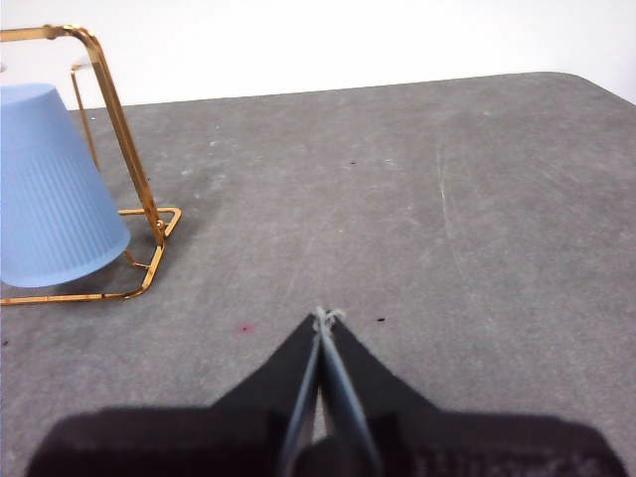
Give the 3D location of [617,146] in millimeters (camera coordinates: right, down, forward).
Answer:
(308, -96, 476)

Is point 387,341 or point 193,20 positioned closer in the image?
point 387,341

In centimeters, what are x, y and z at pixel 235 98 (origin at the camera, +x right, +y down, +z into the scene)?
(-14.4, -22.0, 71.3)

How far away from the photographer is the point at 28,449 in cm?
23.0

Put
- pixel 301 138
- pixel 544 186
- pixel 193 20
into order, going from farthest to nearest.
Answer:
pixel 193 20 > pixel 301 138 > pixel 544 186

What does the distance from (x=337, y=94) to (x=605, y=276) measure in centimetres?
49.2

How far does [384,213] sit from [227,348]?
18.7 cm

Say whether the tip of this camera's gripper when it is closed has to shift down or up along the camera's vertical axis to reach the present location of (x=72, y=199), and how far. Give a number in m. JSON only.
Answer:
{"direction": "up", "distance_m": 0.049}

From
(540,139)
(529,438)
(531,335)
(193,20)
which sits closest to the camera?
(529,438)

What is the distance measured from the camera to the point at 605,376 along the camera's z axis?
0.245 metres

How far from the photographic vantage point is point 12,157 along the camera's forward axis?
0.244 meters

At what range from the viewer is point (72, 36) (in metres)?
0.281

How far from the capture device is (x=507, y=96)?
2.082 feet

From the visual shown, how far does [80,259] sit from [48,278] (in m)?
0.021

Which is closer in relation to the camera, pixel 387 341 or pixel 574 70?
pixel 387 341

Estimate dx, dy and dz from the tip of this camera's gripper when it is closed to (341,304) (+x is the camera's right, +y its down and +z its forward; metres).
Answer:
(0.011, 0.020, 0.171)

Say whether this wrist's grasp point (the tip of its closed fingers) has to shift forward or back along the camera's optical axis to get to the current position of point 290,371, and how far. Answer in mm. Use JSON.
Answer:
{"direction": "back", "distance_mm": 41}

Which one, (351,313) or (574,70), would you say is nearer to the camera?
(351,313)

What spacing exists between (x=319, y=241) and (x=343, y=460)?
0.908 feet

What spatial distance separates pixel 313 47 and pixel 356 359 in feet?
2.192

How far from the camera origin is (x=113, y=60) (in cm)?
68.5

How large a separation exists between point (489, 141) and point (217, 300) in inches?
14.20

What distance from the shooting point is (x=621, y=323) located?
0.275 meters

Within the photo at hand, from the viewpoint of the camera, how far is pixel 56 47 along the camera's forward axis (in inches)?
26.29

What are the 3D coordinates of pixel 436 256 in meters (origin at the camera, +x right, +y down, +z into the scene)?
(0.084, 0.015, 0.340)

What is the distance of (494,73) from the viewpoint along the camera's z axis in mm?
710

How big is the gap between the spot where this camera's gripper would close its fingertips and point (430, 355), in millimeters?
151
